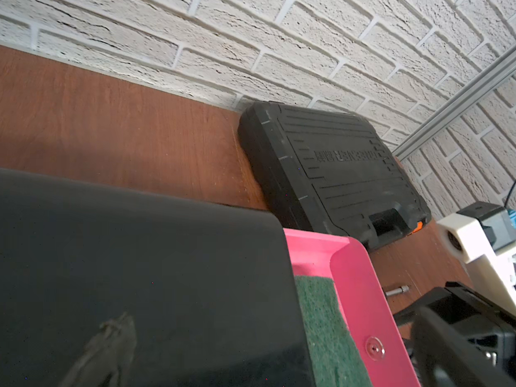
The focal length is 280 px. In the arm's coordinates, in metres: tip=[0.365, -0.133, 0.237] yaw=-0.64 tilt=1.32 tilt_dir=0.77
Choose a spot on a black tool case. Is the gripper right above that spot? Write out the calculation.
Black tool case: at (323, 170)
Spot straight below the gripper: (216, 353)
Offset right in the image ≈ 0.181 m
Offset up in the image ≈ 0.276 m
Image right, in the arm's axes = (cos(yaw), sin(yaw)) = (cos(-0.64), sin(-0.64)) = (0.802, -0.597)
Image up, in the arm's axes = (-sin(yaw), cos(yaw)) = (0.597, 0.802)
Move = offset right × image right + offset up × image up = 0.181 × (0.802, -0.597) + 0.276 × (0.597, 0.802) = (0.310, 0.113) m
Target = tip + move = (0.365, -0.133) + (0.310, 0.113) = (0.675, -0.020) m
Distance to move = √(0.310² + 0.113²) = 0.330 m
Lined up (within 0.02 m)? 0.330 ≥ 0.02, so no
